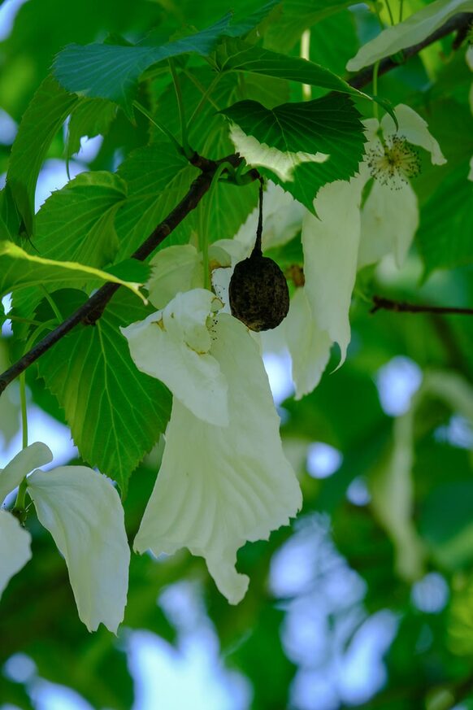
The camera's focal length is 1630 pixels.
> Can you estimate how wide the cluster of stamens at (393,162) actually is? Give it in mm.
24 mm wide.
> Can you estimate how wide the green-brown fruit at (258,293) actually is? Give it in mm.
25 mm wide.
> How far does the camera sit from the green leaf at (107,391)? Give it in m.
Close to 0.699 m.
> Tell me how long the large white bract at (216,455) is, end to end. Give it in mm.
Approximately 126 mm.
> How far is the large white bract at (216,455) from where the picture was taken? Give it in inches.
26.1 in from the camera.
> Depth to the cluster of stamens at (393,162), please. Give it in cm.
That's 78.0 cm.
